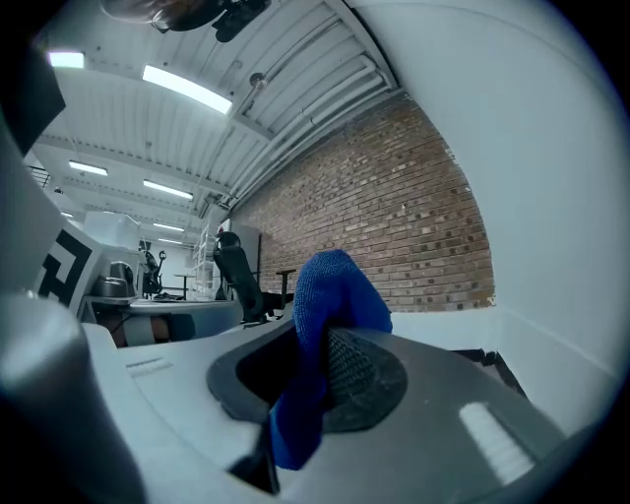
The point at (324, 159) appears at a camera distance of 163 cm.
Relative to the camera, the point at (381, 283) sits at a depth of 104 cm.
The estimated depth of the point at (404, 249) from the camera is 97 cm.
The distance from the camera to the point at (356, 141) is 135 cm.
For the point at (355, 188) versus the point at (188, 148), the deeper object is the point at (188, 148).
